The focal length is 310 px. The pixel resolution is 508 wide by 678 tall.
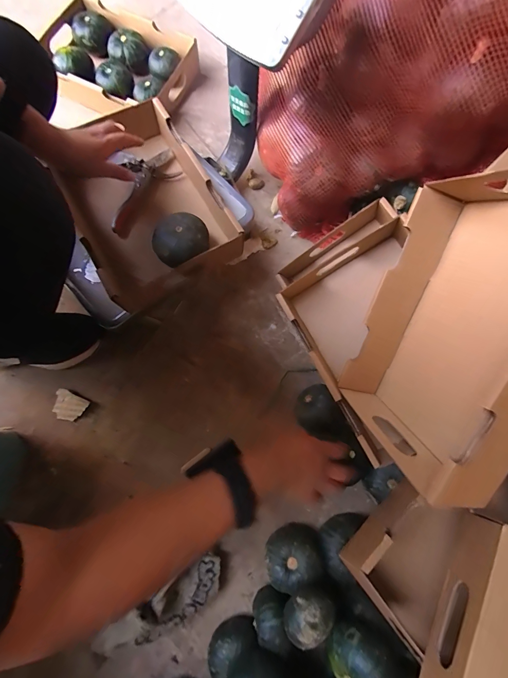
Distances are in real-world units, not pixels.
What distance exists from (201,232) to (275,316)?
0.214 m

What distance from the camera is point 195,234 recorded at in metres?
0.475

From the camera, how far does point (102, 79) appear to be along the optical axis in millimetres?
649

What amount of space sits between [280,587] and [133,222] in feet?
2.021

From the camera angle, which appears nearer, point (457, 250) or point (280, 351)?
point (457, 250)

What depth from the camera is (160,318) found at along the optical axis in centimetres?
58.8

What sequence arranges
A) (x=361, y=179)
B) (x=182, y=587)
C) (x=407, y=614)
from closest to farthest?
(x=407, y=614)
(x=182, y=587)
(x=361, y=179)

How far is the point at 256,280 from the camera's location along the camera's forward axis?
626 millimetres

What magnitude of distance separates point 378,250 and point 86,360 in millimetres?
548

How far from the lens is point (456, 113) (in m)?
0.432

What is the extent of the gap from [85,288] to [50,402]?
217mm

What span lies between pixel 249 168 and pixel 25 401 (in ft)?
2.096

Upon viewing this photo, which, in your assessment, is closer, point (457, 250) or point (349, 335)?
point (457, 250)

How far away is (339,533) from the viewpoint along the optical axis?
46.9 centimetres

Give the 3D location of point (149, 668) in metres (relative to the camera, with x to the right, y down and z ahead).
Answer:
(-0.156, 0.492, 0.460)

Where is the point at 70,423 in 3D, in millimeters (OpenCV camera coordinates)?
(-324, 149, 543)

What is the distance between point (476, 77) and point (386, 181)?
0.533 feet

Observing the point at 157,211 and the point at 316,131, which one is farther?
the point at 157,211

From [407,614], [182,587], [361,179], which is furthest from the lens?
[361,179]

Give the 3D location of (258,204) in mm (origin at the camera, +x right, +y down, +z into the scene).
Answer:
(11, -293, 671)

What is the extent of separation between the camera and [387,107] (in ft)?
1.505

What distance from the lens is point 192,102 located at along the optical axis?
71.8 centimetres

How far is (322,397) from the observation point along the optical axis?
0.502 m
